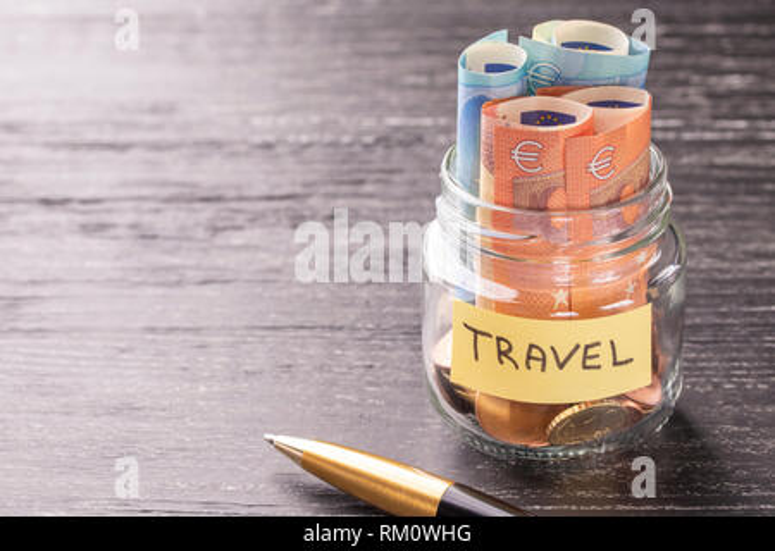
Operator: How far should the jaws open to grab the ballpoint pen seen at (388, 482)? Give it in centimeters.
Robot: 1.2 cm
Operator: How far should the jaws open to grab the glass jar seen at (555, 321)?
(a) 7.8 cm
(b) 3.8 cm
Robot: a
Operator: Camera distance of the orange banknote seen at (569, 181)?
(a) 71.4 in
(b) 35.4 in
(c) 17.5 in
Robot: c
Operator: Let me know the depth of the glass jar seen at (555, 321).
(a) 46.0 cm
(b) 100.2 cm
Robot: a
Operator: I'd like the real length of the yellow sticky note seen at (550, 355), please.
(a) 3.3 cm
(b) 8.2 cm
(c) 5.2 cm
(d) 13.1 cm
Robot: c
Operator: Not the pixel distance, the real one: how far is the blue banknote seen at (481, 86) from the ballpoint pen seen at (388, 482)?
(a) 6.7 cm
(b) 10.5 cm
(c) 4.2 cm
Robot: b
